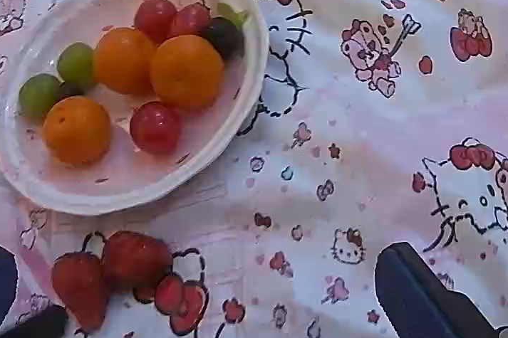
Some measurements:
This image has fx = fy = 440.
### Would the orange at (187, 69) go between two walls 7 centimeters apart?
yes

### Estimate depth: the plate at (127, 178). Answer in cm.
25.9 centimeters

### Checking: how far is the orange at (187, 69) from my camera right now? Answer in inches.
9.8 inches

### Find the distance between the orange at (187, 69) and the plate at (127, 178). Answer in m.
0.073 meters

